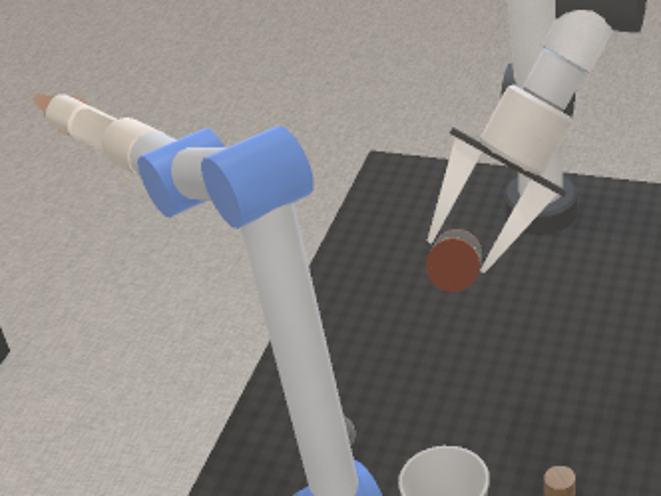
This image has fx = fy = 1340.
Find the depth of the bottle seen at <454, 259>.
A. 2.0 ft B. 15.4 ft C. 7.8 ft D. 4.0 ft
D
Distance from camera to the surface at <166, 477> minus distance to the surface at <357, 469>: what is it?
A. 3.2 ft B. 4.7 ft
B
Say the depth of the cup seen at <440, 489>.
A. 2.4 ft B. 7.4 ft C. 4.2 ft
C
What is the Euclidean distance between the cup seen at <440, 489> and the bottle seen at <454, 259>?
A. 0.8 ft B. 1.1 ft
A
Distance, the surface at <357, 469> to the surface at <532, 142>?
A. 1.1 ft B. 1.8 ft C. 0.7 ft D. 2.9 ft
A
